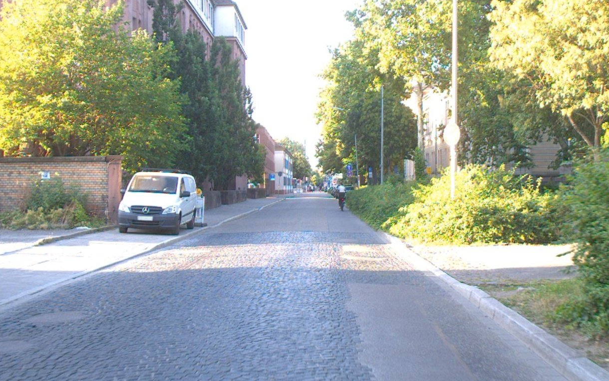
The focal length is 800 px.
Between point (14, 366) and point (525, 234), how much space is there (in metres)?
15.7

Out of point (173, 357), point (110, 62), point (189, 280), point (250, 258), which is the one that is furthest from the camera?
point (110, 62)

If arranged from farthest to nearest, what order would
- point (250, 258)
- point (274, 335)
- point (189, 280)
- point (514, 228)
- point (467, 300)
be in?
point (514, 228) → point (250, 258) → point (189, 280) → point (467, 300) → point (274, 335)

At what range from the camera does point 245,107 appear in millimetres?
69449

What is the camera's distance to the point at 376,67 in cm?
4068

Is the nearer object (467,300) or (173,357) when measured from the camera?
(173,357)

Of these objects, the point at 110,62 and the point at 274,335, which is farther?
the point at 110,62

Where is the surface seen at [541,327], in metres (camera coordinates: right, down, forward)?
(2.30, 1.27, 7.75)

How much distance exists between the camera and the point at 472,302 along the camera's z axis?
33.6 feet

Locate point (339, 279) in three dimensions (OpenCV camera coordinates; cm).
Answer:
(55, 132, 1256)

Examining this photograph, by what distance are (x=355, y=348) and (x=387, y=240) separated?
49.0 ft

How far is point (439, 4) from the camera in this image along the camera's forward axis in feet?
120

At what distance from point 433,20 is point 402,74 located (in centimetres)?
326

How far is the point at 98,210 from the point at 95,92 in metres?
3.82

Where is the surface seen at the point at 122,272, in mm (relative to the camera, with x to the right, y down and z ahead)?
(-3236, 1392, 14512)

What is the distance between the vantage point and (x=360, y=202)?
4427 cm

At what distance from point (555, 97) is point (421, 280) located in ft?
61.7

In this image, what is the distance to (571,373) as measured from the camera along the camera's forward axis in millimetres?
6388

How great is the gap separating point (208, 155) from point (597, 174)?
41.3 meters

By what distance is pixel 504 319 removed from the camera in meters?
8.95

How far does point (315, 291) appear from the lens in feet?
36.1

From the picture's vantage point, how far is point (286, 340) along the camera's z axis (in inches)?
303

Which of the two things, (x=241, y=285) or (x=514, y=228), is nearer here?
(x=241, y=285)
